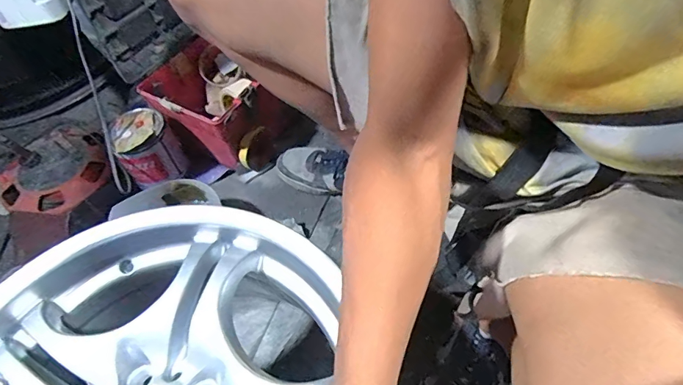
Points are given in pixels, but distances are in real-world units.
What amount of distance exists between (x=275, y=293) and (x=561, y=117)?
0.494m

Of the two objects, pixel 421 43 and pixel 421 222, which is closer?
pixel 421 43

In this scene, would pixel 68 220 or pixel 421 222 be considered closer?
pixel 421 222

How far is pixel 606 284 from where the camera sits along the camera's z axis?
10.90 inches

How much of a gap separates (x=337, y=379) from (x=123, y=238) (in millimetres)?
317

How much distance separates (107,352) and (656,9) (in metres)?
0.505

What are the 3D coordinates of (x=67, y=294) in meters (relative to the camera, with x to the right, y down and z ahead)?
(-0.314, 0.117, 0.481)

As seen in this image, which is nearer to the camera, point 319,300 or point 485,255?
point 485,255

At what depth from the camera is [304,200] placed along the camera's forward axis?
76.3cm

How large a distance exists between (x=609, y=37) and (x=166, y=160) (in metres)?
0.684

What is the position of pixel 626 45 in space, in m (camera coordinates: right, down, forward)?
(0.147, -0.075, 0.216)

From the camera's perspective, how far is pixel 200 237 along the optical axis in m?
0.497

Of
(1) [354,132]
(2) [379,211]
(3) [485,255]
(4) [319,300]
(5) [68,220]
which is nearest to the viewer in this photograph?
(2) [379,211]

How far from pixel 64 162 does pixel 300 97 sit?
0.451m

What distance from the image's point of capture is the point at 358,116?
1.727ft

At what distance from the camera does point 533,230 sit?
35.8 cm

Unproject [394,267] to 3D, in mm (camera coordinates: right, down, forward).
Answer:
(39, 55, 309)

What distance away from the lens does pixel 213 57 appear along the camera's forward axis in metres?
0.840

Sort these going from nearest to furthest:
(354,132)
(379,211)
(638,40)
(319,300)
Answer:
(638,40), (379,211), (319,300), (354,132)

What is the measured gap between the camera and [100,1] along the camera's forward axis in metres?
0.637

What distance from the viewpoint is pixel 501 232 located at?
1.269ft

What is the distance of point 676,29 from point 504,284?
230 millimetres

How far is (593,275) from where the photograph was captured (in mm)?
288
